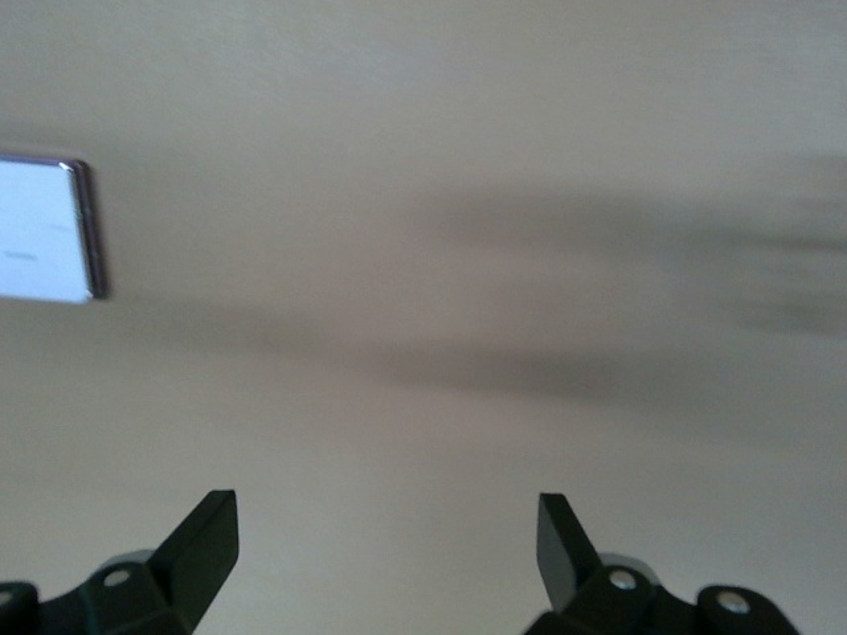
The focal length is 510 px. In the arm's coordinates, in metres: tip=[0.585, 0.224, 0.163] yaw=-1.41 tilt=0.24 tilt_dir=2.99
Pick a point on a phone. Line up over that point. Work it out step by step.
Phone: at (50, 258)
Going straight down, the gripper lands at: (426, 322)
Error right in the picture ≈ -0.225 m
Error up in the picture ≈ 0.047 m
Picture right, in the arm's axes = (cos(yaw), sin(yaw)) = (cos(-1.41), sin(-1.41)) = (0.160, -0.987)
Picture up, in the arm's axes = (-sin(yaw), cos(yaw)) = (0.987, 0.160)
Move = error right × picture right + error up × picture up = -0.225 × (0.160, -0.987) + 0.047 × (0.987, 0.160) = (0.010, 0.230) m
Target = tip + move = (0.585, 0.224) + (0.010, 0.230) = (0.595, 0.454) m
Length of the move = √(0.010² + 0.230²) = 0.230 m
Lined up before moving (within 0.02 m)? 0.230 ≥ 0.02, so no
